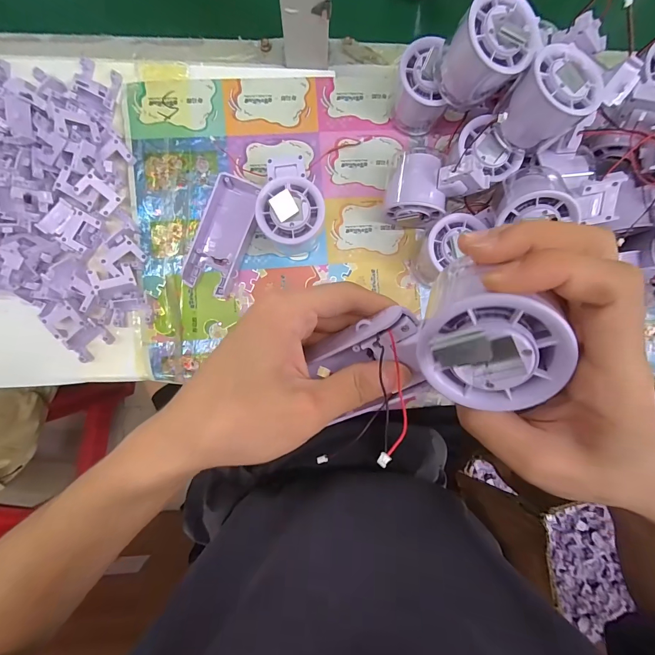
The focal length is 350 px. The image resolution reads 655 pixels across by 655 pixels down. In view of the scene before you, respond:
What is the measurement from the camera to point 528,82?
265 mm

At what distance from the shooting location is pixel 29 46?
34.9 cm

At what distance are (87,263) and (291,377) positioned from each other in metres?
0.285

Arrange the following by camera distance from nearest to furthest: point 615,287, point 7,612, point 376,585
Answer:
1. point 615,287
2. point 7,612
3. point 376,585

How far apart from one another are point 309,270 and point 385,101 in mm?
188

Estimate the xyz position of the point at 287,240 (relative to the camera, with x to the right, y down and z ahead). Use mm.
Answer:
(-35, -74, 301)

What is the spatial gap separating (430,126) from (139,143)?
28.7 cm

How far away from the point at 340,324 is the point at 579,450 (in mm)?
126

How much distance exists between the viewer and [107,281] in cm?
31.5

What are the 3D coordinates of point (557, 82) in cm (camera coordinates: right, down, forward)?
(16.7, -17.9, 25.5)

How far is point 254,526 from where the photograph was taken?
1.088ft

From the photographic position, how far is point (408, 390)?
0.626 ft

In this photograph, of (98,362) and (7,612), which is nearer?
(7,612)

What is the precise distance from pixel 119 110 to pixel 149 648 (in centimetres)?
43.4

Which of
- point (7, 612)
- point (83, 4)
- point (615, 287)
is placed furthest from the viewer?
point (83, 4)

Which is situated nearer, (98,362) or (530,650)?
(530,650)

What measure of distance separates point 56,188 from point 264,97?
21.2 cm

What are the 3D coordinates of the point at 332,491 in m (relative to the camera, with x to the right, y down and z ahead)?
(0.006, 0.184, 0.392)

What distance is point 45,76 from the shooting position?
1.073 ft

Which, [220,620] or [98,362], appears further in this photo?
[98,362]

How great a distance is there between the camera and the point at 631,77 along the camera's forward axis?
280 mm

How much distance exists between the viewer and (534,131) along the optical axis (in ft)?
0.951

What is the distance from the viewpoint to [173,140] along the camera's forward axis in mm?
341
